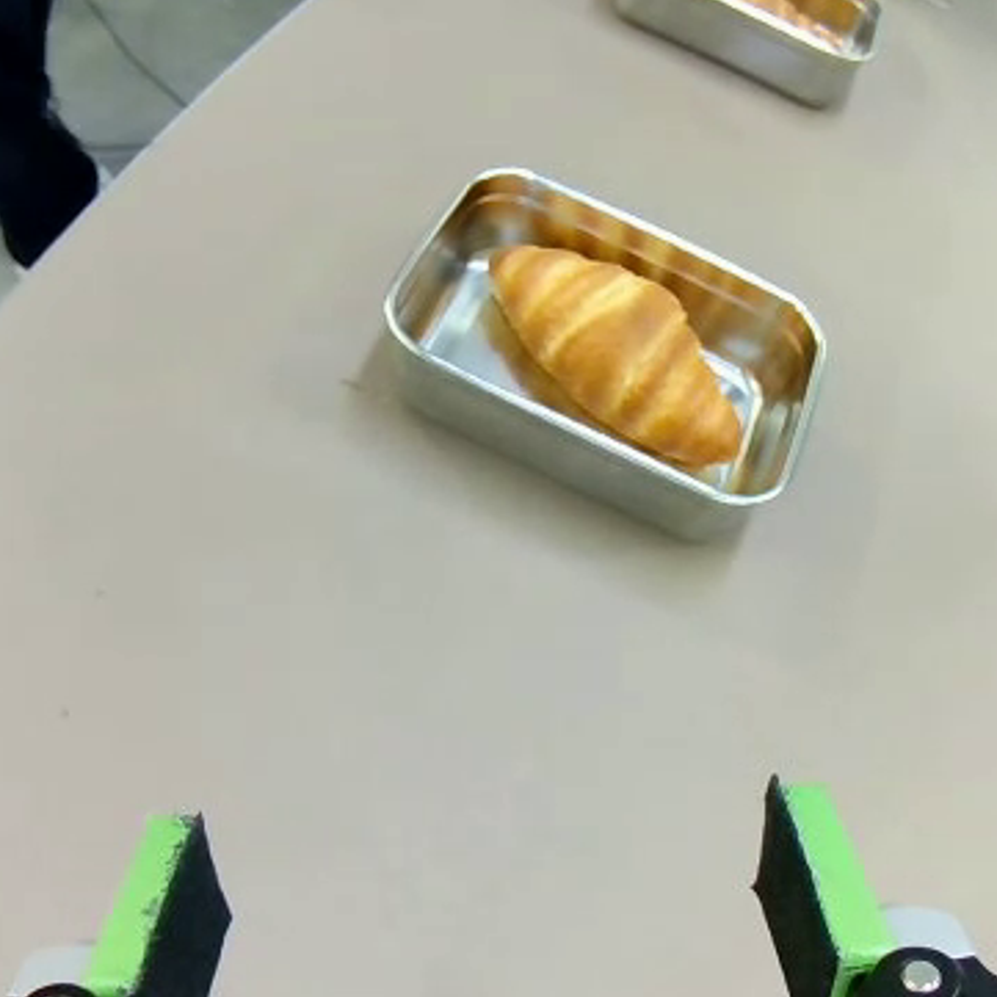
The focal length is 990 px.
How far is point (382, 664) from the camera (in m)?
0.393
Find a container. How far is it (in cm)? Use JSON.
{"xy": [446, 376], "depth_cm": 41.5}
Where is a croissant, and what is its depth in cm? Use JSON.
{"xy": [606, 330], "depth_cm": 43.1}
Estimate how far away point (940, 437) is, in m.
0.502
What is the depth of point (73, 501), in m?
0.395
